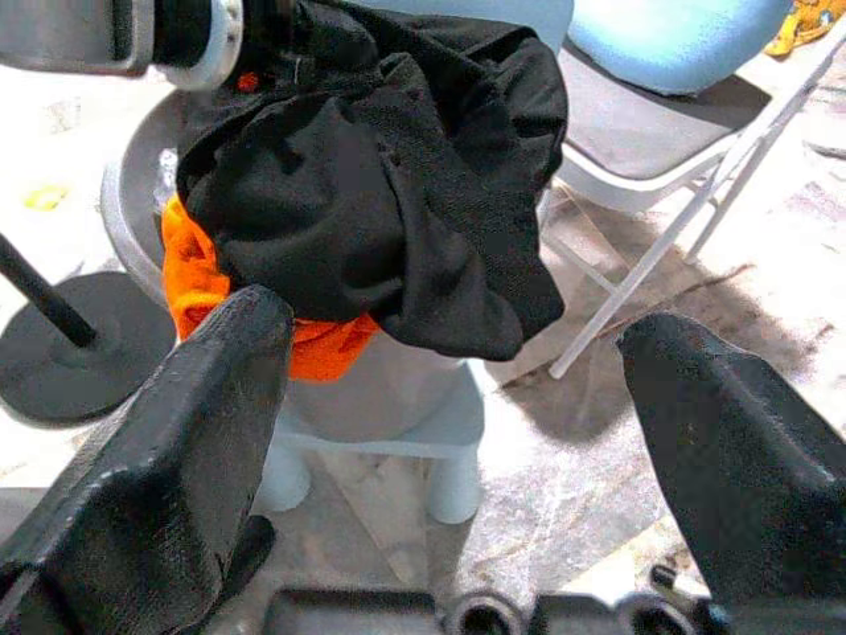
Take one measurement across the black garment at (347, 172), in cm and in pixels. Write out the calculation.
Actual size ≈ 21.8 cm
Endpoints: (181, 151), (535, 196)
Apparent size = sqrt((535 - 181)^2 + (196 - 151)^2) = 357 px
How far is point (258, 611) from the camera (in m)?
0.735
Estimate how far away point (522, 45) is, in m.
0.444
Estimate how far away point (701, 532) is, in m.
0.079
